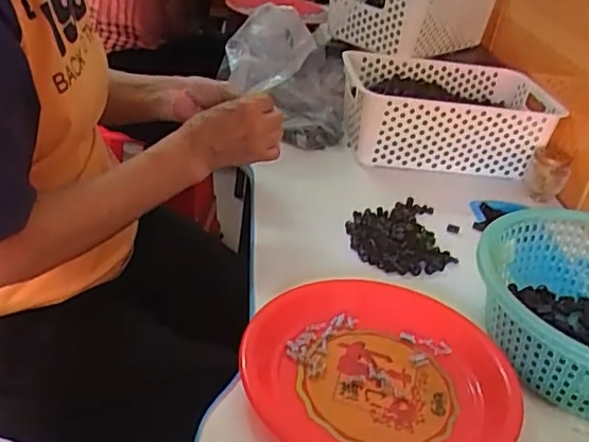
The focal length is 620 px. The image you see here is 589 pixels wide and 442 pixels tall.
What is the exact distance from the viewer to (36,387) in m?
0.614

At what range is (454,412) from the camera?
1.699ft

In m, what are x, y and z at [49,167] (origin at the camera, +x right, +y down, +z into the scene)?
(-0.243, -0.053, 0.619)

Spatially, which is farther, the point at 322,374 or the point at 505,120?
the point at 505,120

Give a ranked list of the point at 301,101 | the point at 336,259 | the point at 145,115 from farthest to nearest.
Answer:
the point at 301,101
the point at 145,115
the point at 336,259

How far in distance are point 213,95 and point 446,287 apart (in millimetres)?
345

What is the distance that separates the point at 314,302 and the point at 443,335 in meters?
0.123

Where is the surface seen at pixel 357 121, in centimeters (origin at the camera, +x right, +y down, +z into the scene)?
(8.7, -13.7, 86.5)

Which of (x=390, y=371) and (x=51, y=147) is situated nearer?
(x=390, y=371)

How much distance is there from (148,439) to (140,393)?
0.058 metres

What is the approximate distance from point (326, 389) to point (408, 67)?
599 millimetres

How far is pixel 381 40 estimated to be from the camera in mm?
936

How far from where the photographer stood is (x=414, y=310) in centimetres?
59.5

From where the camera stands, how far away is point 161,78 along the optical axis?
744mm

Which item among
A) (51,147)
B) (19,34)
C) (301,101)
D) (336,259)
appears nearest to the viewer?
(19,34)

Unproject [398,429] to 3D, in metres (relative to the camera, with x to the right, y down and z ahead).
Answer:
(0.082, 0.164, 0.492)

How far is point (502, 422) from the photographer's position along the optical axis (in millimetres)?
485

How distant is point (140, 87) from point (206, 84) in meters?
0.083

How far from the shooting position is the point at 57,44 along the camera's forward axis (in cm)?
57.9

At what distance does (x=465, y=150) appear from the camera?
865 mm

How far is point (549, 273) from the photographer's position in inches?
25.90

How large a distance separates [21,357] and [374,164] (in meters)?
0.500

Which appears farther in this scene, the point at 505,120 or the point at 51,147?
the point at 505,120
